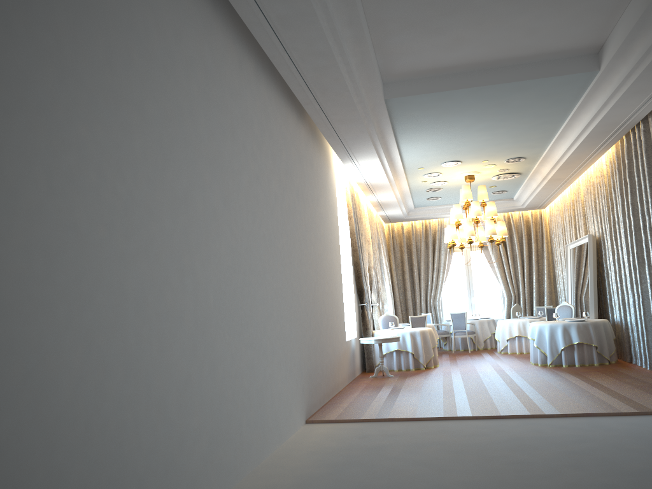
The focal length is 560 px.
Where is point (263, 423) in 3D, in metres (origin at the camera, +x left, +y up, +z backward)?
(0.61, -1.74, -5.49)

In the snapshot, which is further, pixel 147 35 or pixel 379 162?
pixel 379 162

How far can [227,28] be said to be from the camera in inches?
214

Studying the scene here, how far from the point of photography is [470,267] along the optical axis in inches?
715

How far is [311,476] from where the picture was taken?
479 cm

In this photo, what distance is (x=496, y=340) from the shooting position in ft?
52.7

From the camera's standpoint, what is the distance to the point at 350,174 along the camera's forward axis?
11.4m

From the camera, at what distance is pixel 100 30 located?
327 cm

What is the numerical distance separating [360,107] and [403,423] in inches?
165

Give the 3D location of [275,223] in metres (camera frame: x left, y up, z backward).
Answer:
(0.58, 0.24, -6.50)

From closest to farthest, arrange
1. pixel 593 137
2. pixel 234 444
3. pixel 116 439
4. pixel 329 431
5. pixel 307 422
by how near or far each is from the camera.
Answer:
pixel 116 439, pixel 234 444, pixel 329 431, pixel 307 422, pixel 593 137

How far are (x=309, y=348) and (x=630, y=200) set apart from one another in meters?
6.46

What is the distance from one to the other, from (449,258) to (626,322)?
743cm

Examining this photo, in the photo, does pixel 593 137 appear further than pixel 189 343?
Yes

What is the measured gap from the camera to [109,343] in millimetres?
3087

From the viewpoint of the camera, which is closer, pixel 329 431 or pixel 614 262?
pixel 329 431

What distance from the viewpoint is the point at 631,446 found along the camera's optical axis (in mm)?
5108

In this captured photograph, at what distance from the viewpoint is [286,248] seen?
6.88 m

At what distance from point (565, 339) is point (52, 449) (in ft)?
33.5

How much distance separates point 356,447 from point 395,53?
15.7ft

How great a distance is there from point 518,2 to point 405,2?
1.27 m

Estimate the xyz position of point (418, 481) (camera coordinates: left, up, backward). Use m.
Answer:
(-0.73, -1.88, -4.48)

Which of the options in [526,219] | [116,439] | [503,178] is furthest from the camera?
[526,219]
